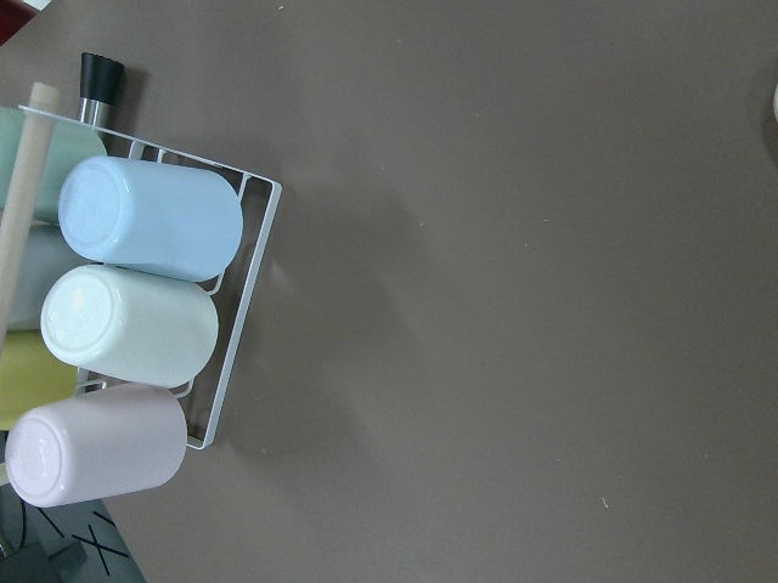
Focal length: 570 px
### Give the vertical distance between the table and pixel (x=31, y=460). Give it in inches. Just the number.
6.1

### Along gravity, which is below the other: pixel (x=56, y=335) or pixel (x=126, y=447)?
pixel (x=126, y=447)

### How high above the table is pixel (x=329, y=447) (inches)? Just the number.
0.0

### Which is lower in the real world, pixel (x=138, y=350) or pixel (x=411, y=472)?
pixel (x=411, y=472)

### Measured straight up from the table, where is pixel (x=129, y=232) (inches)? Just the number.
6.0

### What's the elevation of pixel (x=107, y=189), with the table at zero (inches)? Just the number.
6.1

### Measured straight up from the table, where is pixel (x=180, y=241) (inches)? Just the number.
4.8

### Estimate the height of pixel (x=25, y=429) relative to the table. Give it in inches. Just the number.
6.0

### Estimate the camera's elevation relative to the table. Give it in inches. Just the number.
16.4

